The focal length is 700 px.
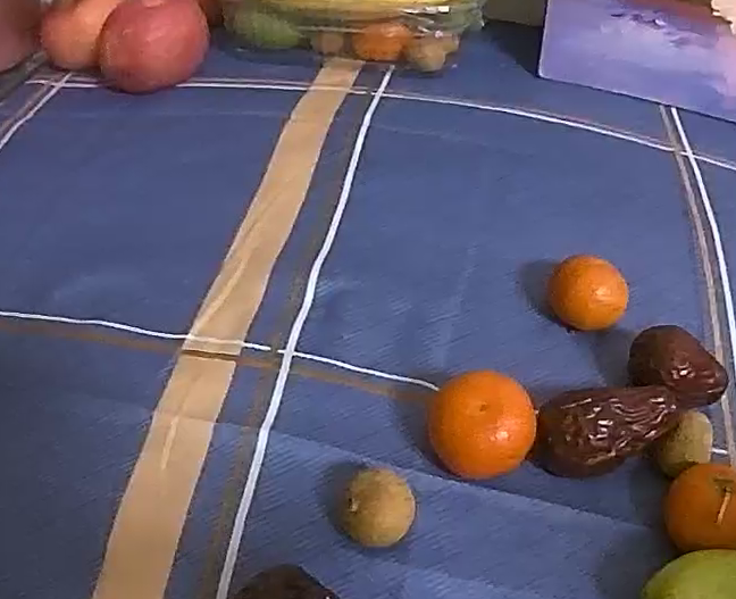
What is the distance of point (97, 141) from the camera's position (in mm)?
407

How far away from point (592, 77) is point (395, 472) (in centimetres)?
34.5

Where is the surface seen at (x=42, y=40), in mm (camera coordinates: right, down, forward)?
(-240, -206, 463)

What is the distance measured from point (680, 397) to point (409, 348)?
11.5 cm

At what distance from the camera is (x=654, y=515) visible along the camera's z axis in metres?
0.24

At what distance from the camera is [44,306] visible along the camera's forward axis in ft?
1.01

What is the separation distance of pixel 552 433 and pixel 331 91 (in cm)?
28.7

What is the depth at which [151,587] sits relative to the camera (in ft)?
0.70

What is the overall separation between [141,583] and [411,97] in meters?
0.34

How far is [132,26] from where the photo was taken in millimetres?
418

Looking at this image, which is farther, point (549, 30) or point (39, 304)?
point (549, 30)

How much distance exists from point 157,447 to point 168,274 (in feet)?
0.32

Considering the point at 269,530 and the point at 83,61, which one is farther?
the point at 83,61

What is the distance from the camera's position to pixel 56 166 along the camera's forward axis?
1.281 ft

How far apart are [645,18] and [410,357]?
31.9cm

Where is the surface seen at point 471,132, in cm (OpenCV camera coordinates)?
(6.2, -10.2, 41.0)

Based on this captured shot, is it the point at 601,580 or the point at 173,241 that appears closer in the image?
the point at 601,580

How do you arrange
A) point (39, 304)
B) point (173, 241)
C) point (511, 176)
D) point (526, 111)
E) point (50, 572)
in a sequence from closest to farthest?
point (50, 572)
point (39, 304)
point (173, 241)
point (511, 176)
point (526, 111)

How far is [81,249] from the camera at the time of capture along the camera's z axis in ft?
1.10

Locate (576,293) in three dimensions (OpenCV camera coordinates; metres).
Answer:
(0.089, -0.004, 0.290)

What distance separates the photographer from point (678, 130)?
0.44 meters

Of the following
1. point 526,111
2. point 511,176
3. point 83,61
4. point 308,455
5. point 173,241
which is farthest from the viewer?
point 83,61

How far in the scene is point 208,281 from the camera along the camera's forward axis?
1.044ft
